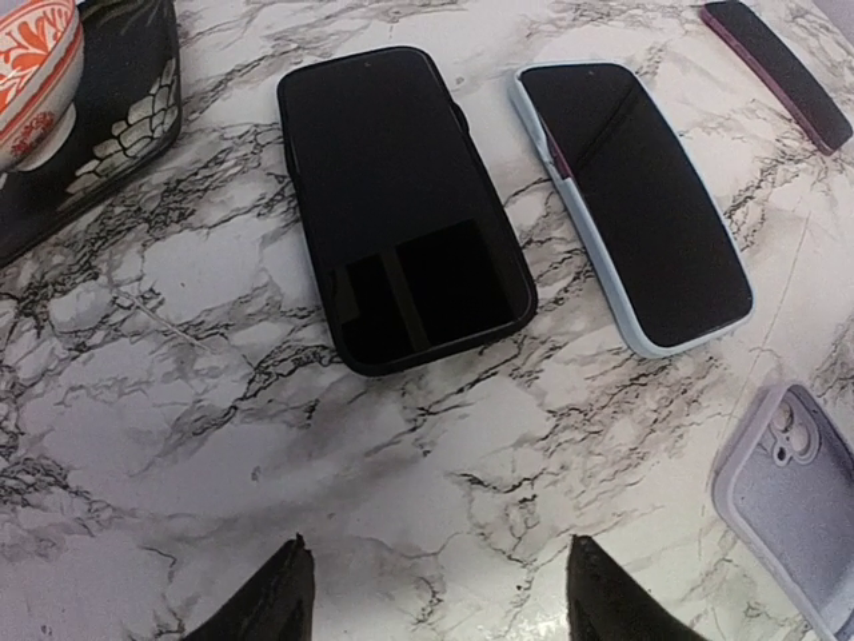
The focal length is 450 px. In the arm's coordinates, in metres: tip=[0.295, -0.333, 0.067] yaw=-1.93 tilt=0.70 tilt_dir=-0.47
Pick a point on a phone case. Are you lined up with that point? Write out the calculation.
Phone case: at (783, 477)
Spot straight below the gripper: (425, 523)
Offset right in the image ≈ 0.168 m
Offset up in the image ≈ 0.000 m
Image right, in the arm's axes = (cos(yaw), sin(yaw)) = (cos(-1.93), sin(-1.93)) = (-0.352, -0.936)
Image up, in the arm's axes = (-sin(yaw), cos(yaw)) = (0.936, -0.352)
Move = offset right × image right + offset up × image up = 0.168 × (-0.352, -0.936) + 0.000 × (0.936, -0.352) = (-0.059, -0.157) m
Goal = tip + move = (0.295, -0.333) + (-0.059, -0.157) = (0.236, -0.490) m
Distance to move = √((-0.059)² + (-0.157)²) = 0.168 m
Lined up (within 0.02 m)? 0.168 ≥ 0.02, so no
